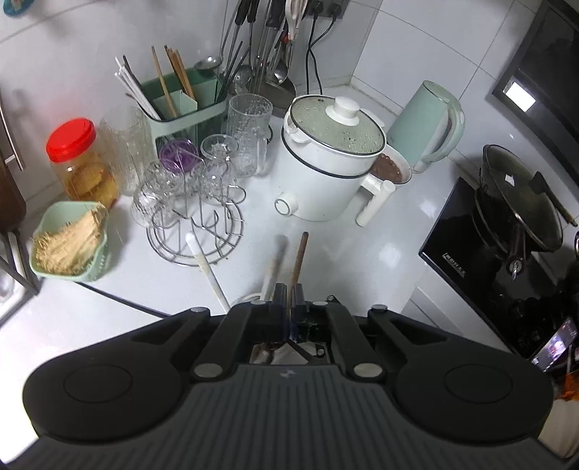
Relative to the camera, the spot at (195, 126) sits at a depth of 438 mm.
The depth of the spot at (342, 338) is 74 mm.
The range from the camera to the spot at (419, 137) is 613 mm.
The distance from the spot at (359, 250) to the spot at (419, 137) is 359 mm.
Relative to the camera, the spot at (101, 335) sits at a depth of 305 mm.
